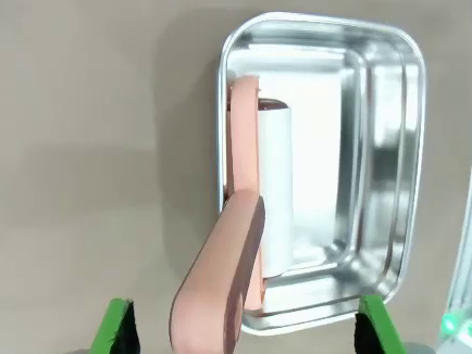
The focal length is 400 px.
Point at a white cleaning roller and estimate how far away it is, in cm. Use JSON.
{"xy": [274, 112], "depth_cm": 20.6}
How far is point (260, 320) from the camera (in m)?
0.237
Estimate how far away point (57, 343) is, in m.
0.256
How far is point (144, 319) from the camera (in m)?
0.269
